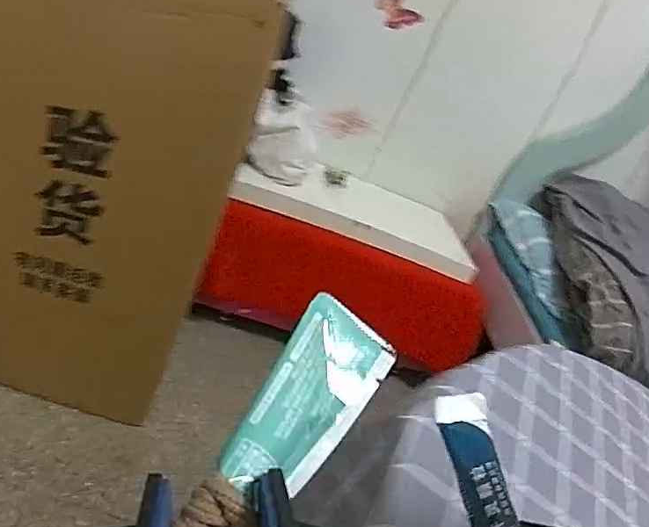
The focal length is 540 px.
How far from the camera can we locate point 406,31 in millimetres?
1323

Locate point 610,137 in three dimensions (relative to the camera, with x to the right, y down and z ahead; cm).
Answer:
(88.7, -40.9, 146.8)

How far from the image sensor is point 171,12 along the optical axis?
60.9 centimetres

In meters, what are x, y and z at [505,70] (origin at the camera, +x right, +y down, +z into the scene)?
(0.516, -0.540, 1.385)

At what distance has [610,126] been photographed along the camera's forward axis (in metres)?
1.452

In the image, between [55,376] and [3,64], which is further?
[55,376]

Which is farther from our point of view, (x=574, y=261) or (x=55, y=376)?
(x=574, y=261)

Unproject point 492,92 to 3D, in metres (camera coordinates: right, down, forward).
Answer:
(0.480, -0.483, 1.420)

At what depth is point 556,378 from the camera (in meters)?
0.366

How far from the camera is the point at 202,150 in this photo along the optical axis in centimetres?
72.3

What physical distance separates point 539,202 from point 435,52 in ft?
1.703

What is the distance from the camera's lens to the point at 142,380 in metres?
0.936

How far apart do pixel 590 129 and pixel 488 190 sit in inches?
15.23

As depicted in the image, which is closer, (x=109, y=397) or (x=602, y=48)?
(x=109, y=397)

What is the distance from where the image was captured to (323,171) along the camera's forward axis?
1.434 metres

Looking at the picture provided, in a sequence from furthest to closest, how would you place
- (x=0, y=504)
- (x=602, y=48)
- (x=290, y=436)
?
(x=602, y=48) > (x=0, y=504) > (x=290, y=436)

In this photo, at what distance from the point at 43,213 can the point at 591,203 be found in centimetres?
134.0

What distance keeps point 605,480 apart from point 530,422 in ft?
0.226

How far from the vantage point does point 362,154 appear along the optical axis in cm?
149.9

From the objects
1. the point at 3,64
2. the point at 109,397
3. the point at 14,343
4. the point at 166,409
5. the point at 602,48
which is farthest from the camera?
the point at 602,48

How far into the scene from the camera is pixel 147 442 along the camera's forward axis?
973 mm

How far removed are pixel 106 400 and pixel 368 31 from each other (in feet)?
3.555

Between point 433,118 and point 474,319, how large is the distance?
1.805 ft
